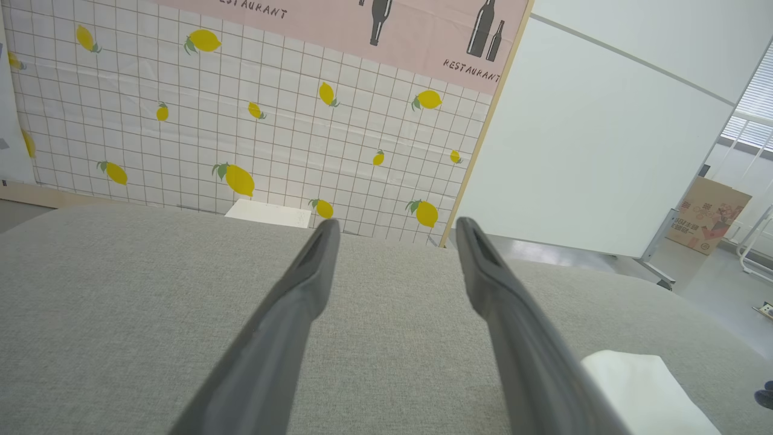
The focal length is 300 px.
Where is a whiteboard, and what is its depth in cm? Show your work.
Position in the image: (602, 133)
Edges: (556, 244), (632, 60)
Apparent span = √((632 − 556)² + (244 − 60)²) = 199 px
Physical span ≈ 73.7 cm
Depth = focal length × physical span ÷ apparent span = 300 × 73.7 ÷ 199 = 111.1 cm
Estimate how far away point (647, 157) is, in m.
1.162
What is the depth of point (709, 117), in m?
1.120
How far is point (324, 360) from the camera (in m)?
0.236
